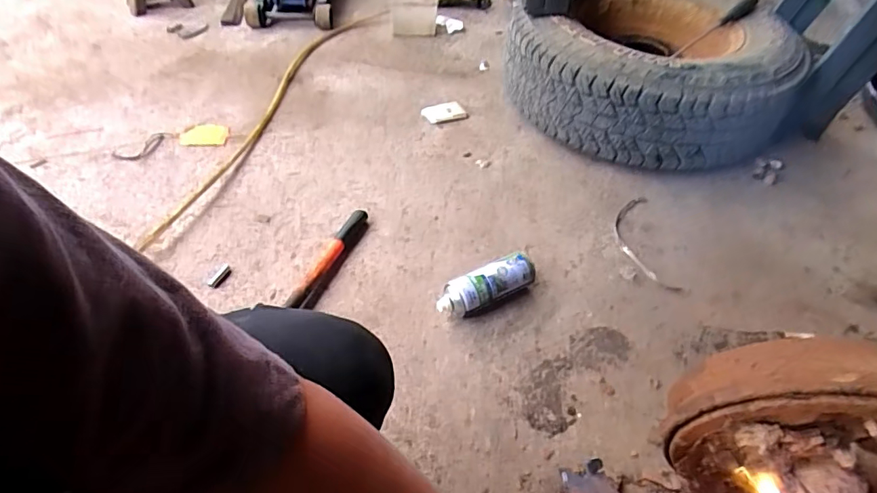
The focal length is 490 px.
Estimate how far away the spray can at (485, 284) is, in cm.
87.4
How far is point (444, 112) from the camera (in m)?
1.298
